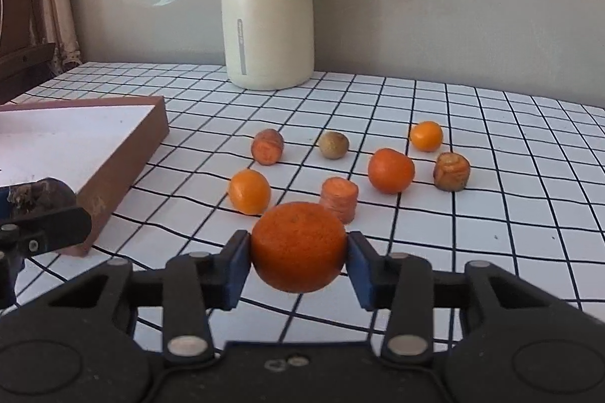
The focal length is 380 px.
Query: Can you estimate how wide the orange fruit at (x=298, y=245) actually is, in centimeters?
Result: 3.3 cm.
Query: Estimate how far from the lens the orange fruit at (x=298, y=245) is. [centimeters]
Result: 12.2 cm.
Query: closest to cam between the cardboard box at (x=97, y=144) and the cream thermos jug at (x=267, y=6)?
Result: The cardboard box.
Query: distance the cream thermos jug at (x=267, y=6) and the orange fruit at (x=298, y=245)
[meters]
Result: 0.414 m.
